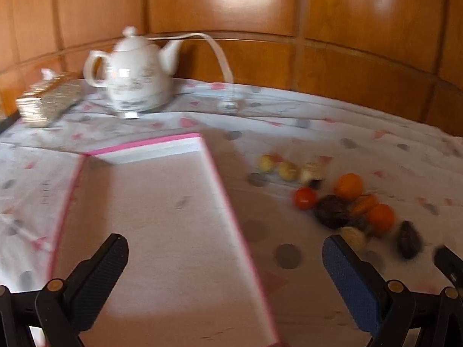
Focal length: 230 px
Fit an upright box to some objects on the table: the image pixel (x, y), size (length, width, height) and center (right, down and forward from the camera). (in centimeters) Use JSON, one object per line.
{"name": "red tomato", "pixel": [305, 198], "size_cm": [2.6, 2.0, 1.8], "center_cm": [8.7, 3.3, 26.8]}

